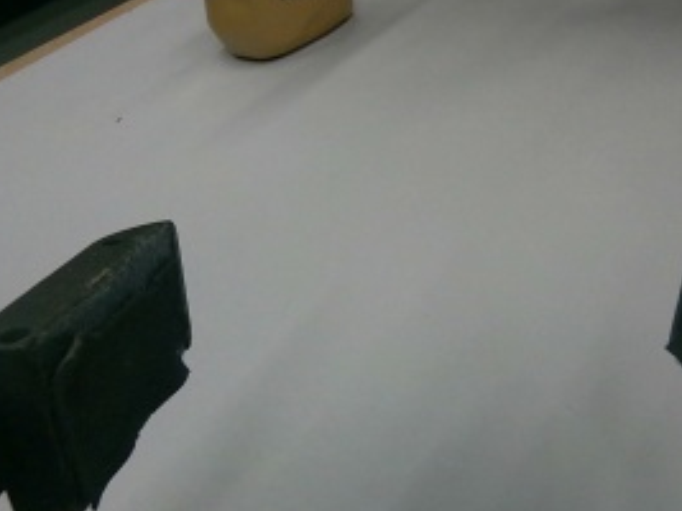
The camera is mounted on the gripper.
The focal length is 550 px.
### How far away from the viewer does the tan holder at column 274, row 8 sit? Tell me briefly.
About 11.5 inches.

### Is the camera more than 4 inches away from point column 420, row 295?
Yes.

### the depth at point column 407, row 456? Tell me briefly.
Somewhere near 5.2 inches.

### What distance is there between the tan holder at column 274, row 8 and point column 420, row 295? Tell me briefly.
roughly 7.7 inches

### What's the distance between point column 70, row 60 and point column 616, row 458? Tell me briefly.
Just about 16.1 inches.

